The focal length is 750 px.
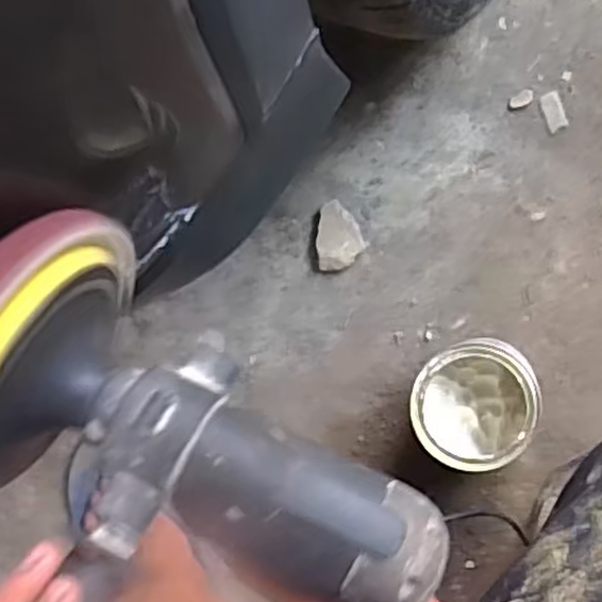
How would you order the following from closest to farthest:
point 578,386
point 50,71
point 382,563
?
1. point 382,563
2. point 50,71
3. point 578,386

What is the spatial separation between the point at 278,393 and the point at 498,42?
0.417 metres

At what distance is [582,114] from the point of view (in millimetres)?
720

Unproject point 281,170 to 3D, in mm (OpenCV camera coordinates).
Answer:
(-11, -85, 503)

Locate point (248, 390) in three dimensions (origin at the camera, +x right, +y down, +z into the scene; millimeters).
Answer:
(-53, 94, 781)

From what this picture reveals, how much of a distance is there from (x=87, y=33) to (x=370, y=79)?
0.390 meters

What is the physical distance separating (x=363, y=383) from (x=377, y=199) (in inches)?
7.40

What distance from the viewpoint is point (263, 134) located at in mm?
462

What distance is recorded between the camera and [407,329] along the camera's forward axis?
2.446 feet

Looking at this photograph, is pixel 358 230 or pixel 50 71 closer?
pixel 50 71

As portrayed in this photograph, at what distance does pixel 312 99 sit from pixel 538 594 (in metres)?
0.348

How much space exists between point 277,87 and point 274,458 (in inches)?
8.77

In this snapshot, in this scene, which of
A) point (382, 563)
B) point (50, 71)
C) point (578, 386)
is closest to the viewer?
point (382, 563)

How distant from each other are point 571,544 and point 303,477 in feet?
0.785

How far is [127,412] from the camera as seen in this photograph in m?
0.318

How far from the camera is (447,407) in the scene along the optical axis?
2.200ft

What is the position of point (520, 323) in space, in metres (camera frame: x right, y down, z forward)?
(0.219, 0.023, 0.722)

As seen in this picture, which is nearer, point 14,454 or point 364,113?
point 14,454

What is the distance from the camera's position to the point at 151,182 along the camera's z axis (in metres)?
0.380

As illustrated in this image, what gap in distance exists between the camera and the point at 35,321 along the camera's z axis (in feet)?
1.008

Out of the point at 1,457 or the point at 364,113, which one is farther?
the point at 364,113

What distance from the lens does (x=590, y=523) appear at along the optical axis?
0.463 metres

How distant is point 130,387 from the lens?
321mm
